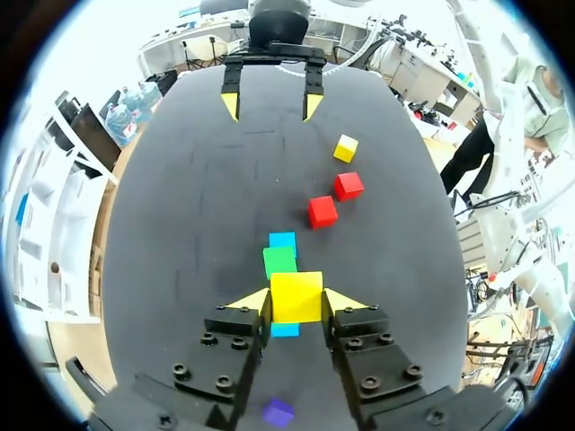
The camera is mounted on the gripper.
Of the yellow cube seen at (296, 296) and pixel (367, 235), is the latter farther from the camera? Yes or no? Yes
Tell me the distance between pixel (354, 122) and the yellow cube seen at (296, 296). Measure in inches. 14.7 in
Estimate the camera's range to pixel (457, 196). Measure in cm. 85.4 cm
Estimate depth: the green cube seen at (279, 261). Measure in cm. 18.2 cm
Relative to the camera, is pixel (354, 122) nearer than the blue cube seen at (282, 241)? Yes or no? No
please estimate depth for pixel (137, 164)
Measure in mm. 277 mm
